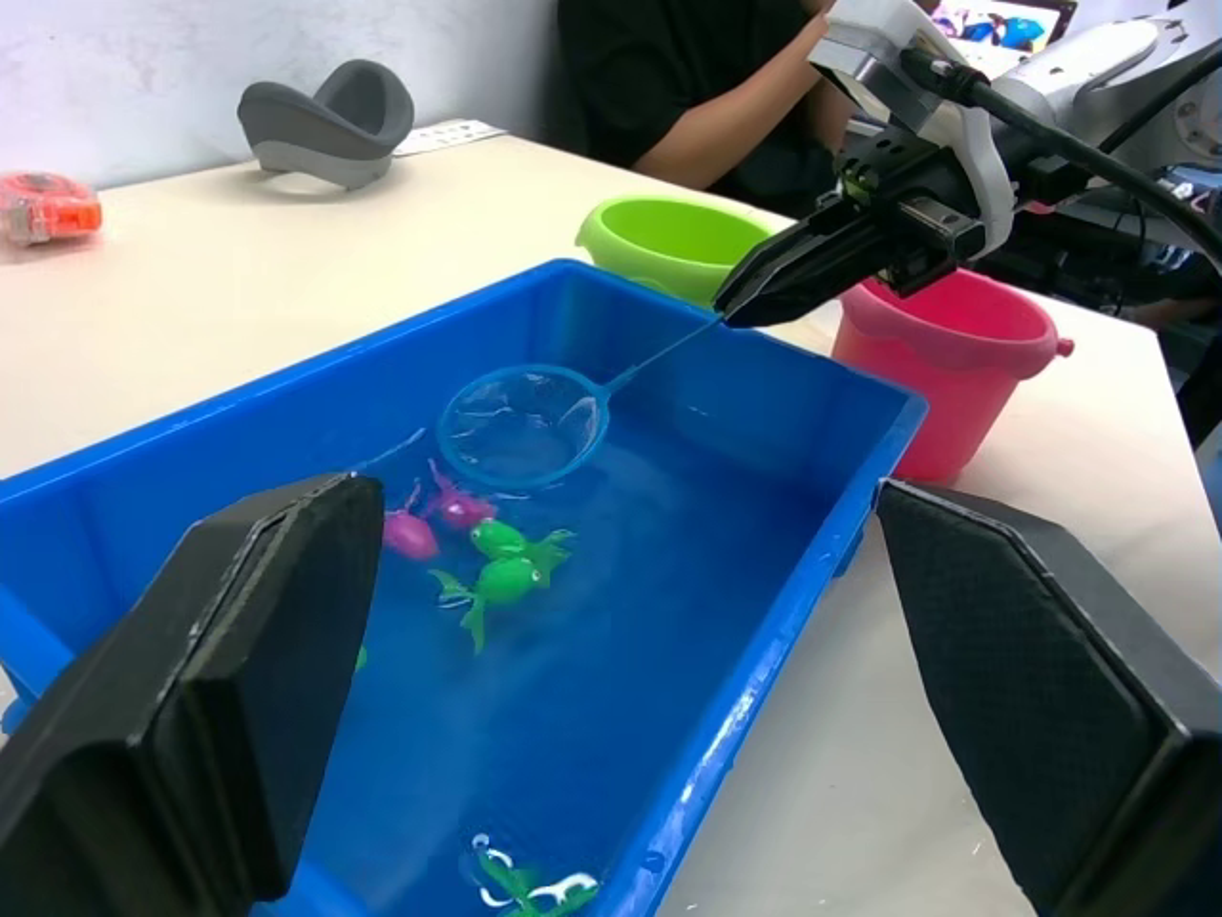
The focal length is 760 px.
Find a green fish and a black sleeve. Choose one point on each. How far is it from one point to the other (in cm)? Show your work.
Green fish: pixel (493, 535), depth ≈ 30.2 cm
Black sleeve: pixel (617, 42), depth ≈ 91.4 cm
Difference across the image ≈ 54.0 cm
Depth difference = 91.4 - 30.2 = 61.2 cm
Total distance = √(difference across the image² + depth difference²) = √(54.0² + 61.2²) = 81.6 cm
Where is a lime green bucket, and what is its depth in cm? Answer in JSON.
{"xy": [646, 253], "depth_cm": 39.6}
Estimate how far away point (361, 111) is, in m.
0.715
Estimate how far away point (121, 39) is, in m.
0.610
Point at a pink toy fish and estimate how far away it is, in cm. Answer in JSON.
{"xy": [461, 507], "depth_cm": 32.3}
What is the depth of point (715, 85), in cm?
98.7
